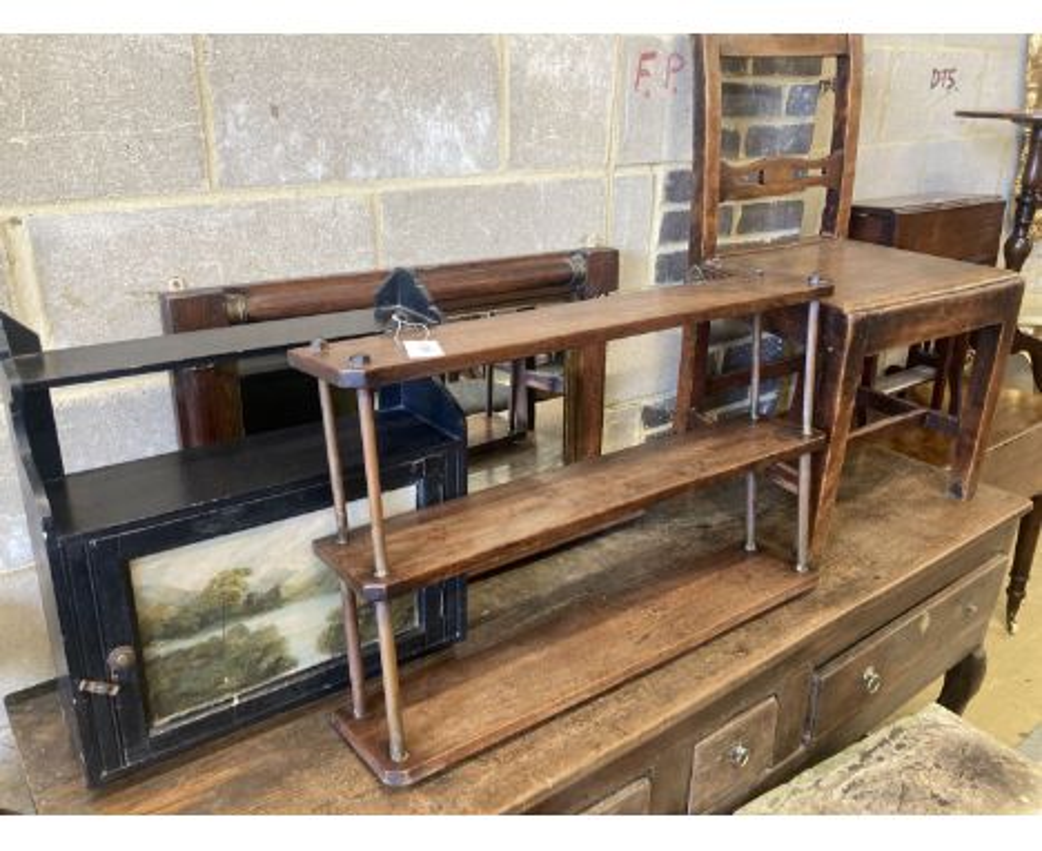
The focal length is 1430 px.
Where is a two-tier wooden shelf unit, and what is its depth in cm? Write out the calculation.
Pixel: (548, 522)
Edge pixels: (335, 722), (829, 286)
Size in the image = √((829 − 335)² + (722 − 286)²) = 659 px
Real size ≈ 92.5 cm
Distance = focal length × real size / size in the image = 1430 × 92.5 / 659 = 200.7 cm
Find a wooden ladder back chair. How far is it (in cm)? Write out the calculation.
Pixel: (853, 272)
Edge pixels: (706, 36), (956, 495)
Size in the image = √((956 − 706)² + (495 − 36)²) = 523 px
Real size ≈ 91.1 cm
Distance = focal length × real size / size in the image = 1430 × 91.1 / 523 = 249.1 cm
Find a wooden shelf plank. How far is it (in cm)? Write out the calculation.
Pixel: (557, 330)
Edge pixels: (295, 366), (829, 286)
Size in the image = √((829 − 295)² + (366 − 286)²) = 540 px
Real size ≈ 72.8 cm
Distance = focal length × real size / size in the image = 1430 × 72.8 / 540 = 192.8 cm
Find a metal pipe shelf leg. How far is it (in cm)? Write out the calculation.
Pixel: (381, 571)
Edge pixels: (364, 388), (399, 758)
Size in the image = √((399 − 364)² + (758 − 388)²) = 372 px
Real size ≈ 48.0 cm
Distance = focal length × real size / size in the image = 1430 × 48.0 / 372 = 184.5 cm
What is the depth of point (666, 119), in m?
2.524
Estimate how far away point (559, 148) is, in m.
2.390
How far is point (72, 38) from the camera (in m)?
1.880
